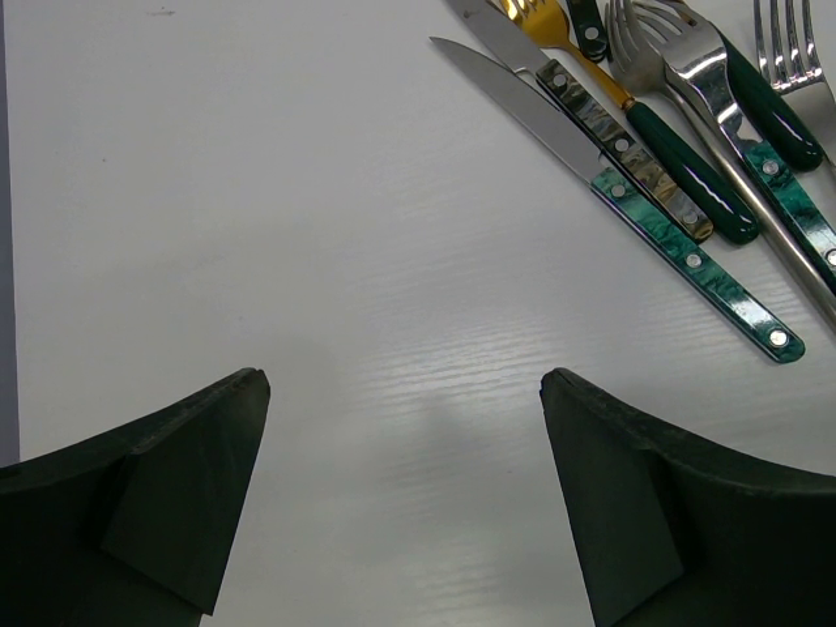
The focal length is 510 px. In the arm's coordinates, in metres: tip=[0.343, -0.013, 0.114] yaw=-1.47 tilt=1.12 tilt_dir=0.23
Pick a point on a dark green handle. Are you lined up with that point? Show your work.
Dark green handle: at (707, 188)
Where the gripper would land if lowered straight down: (463, 397)
Gap right in the image ≈ 0.113 m
Gap up in the image ≈ 0.087 m
Image right, in the arm's axes = (cos(yaw), sin(yaw)) = (cos(-1.47), sin(-1.47)) = (0.101, -0.995)
Image up, in the arm's axes = (-sin(yaw), cos(yaw)) = (0.995, 0.101)
Move = gap right · image right + gap up · image up = 0.113 · (0.101, -0.995) + 0.087 · (0.995, 0.101) = (0.098, -0.104) m
New position = tip + move = (0.343, -0.013) + (0.098, -0.104) = (0.441, -0.117) m
Length of the move = √(0.098² + (-0.104)²) = 0.143 m
Lined up (within 0.02 m)? 0.143 ≥ 0.02, so no
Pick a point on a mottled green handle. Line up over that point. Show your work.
Mottled green handle: at (698, 268)
Where the gripper would land if lowered straight down: (463, 397)
Gap right in the image ≈ 0.107 m
Gap up in the image ≈ 0.053 m
Image right, in the arm's axes = (cos(yaw), sin(yaw)) = (cos(-1.47), sin(-1.47)) = (0.101, -0.995)
Image up, in the arm's axes = (-sin(yaw), cos(yaw)) = (0.995, 0.101)
Move = gap right · image right + gap up · image up = 0.107 · (0.101, -0.995) + 0.053 · (0.995, 0.101) = (0.064, -0.101) m
New position = tip + move = (0.343, -0.013) + (0.064, -0.101) = (0.407, -0.114) m
Length of the move = √(0.064² + (-0.101)²) = 0.120 m
Lined up before the move (within 0.02 m)? 0.120 ≥ 0.02, so no
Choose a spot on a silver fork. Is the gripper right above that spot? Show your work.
Silver fork: at (793, 75)
Where the gripper would land if lowered straight down: (463, 397)
Gap right in the image ≈ 0.153 m
Gap up in the image ≈ 0.136 m
Image right, in the arm's axes = (cos(yaw), sin(yaw)) = (cos(-1.47), sin(-1.47)) = (0.101, -0.995)
Image up, in the arm's axes = (-sin(yaw), cos(yaw)) = (0.995, 0.101)
Move = gap right · image right + gap up · image up = 0.153 · (0.101, -0.995) + 0.136 · (0.995, 0.101) = (0.151, -0.138) m
New position = tip + move = (0.343, -0.013) + (0.151, -0.138) = (0.494, -0.151) m
Length of the move = √(0.151² + (-0.138)²) = 0.205 m
Lined up (within 0.02 m)? 0.205 ≥ 0.02, so no
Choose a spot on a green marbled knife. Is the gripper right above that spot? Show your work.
Green marbled knife: at (544, 120)
Where the gripper would land if lowered straight down: (463, 397)
Gap right in the image ≈ 0.046 m
Gap up in the image ≈ 0.134 m
Image right, in the arm's axes = (cos(yaw), sin(yaw)) = (cos(-1.47), sin(-1.47)) = (0.101, -0.995)
Image up, in the arm's axes = (-sin(yaw), cos(yaw)) = (0.995, 0.101)
Move = gap right · image right + gap up · image up = 0.046 · (0.101, -0.995) + 0.134 · (0.995, 0.101) = (0.138, -0.032) m
New position = tip + move = (0.343, -0.013) + (0.138, -0.032) = (0.481, -0.045) m
Length of the move = √(0.138² + (-0.032)²) = 0.142 m
Lined up (within 0.02 m)? 0.142 ≥ 0.02, so no
